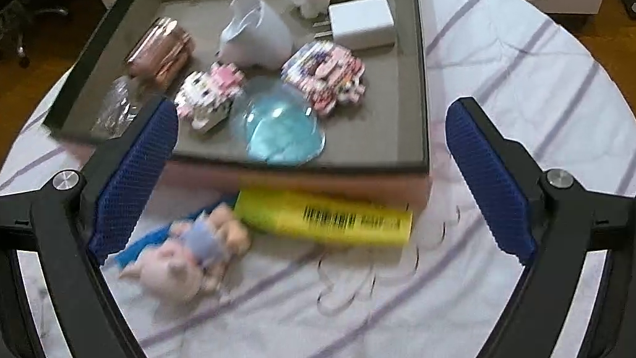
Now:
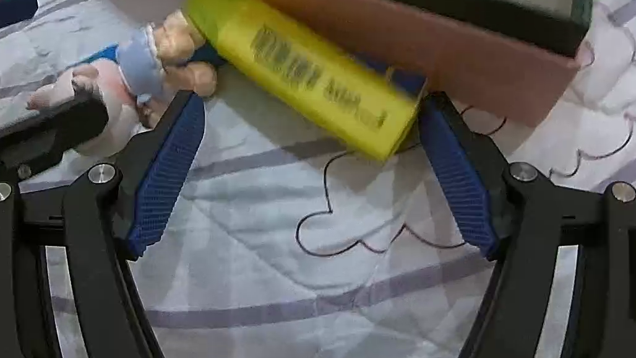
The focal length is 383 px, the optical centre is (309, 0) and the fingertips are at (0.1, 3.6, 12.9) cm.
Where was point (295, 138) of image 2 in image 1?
[294, 257]
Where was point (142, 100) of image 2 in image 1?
[206, 263]
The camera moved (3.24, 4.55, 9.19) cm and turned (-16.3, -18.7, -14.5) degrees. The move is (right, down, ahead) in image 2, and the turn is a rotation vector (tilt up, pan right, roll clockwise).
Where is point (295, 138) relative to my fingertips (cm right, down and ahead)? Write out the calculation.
Match in image 1: (294, 257)
Lens distortion: too large to triangulate
Estimated depth ≈ 13.4 cm
Right of the camera ≈ -0.5 cm
Down from the camera ≈ 5.0 cm
From the fingertips = (right, down, depth) - fingertips = (-0.5, 5.0, 13.4) - (0.1, 3.6, 12.9) = (-0.6, 1.4, 0.5) cm
Between the fingers? maybe
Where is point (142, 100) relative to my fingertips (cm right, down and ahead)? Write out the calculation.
Match in image 1: (206, 263)
Lens distortion: too large to triangulate
Estimated depth ≈ 13.9 cm
Right of the camera ≈ -6.7 cm
Down from the camera ≈ 4.0 cm
From the fingertips = (right, down, depth) - fingertips = (-6.7, 4.0, 13.9) - (0.1, 3.6, 12.9) = (-6.8, 0.4, 1.0) cm
Between the fingers? no
